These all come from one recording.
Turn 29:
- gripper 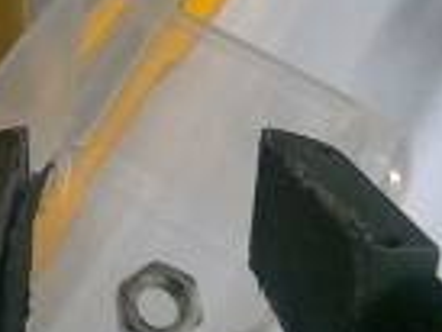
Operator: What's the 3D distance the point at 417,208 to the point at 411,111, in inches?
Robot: 2.2 inches.
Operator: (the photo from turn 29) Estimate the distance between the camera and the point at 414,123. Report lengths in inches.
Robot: 15.3 inches.
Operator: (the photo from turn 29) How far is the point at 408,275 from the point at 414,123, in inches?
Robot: 12.7 inches.
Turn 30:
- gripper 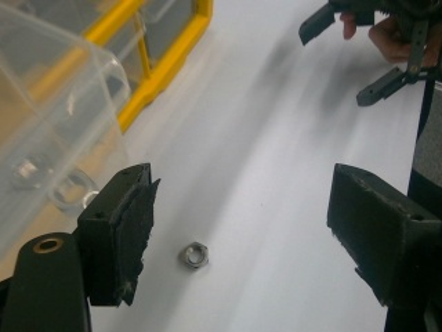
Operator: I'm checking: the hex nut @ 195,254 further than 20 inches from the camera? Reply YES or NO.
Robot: NO.
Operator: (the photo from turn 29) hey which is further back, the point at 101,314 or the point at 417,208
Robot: The point at 417,208.
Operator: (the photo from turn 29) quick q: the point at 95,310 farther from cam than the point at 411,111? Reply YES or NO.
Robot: NO.
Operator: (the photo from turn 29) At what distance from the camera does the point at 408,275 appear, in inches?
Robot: 3.1 inches.
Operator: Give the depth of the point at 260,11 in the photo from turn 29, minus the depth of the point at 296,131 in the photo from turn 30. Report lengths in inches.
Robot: 2.8 inches.
